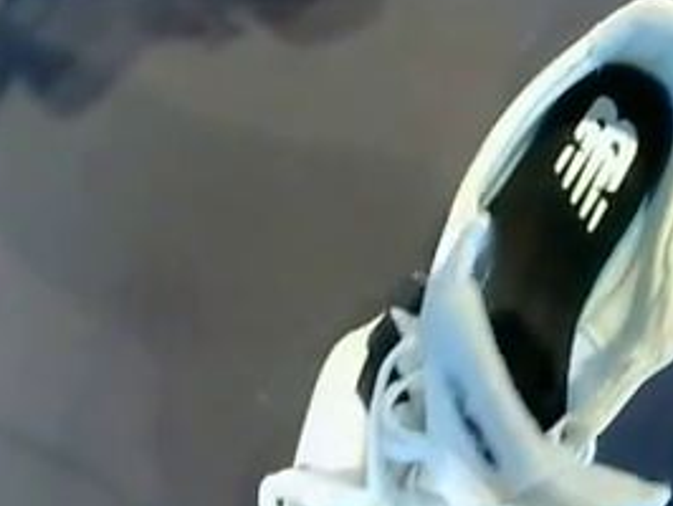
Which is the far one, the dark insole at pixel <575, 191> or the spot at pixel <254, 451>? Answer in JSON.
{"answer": "spot at pixel <254, 451>"}
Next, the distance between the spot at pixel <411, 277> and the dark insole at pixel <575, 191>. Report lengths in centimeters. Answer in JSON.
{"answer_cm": 8.4}
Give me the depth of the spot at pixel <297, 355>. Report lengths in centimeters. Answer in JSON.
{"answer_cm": 24.7}
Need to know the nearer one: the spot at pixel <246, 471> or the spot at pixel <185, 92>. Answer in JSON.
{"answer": "spot at pixel <246, 471>"}
